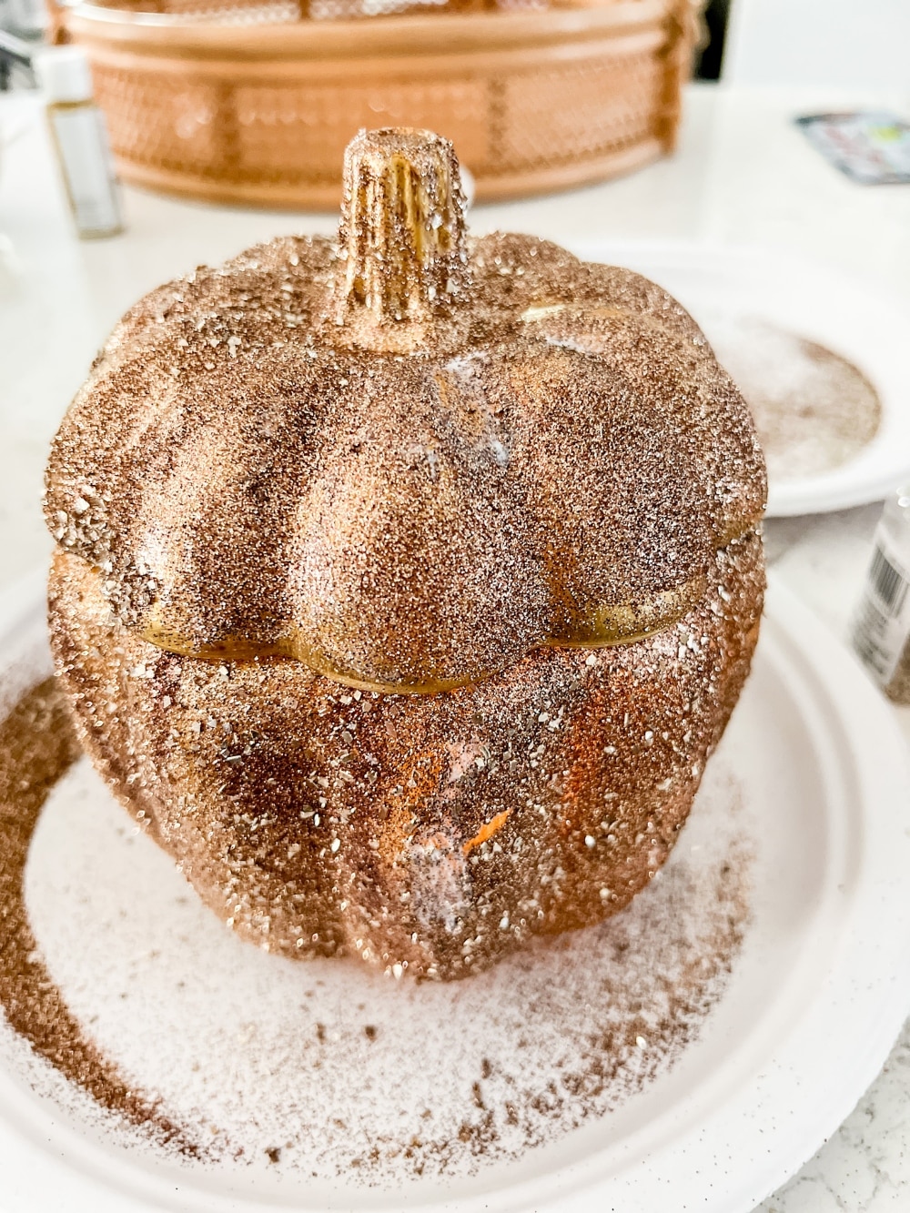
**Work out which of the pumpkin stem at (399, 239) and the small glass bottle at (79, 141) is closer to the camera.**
The pumpkin stem

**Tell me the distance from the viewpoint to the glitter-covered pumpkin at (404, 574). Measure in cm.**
25.2 cm

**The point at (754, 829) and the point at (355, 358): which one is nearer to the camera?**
The point at (355, 358)

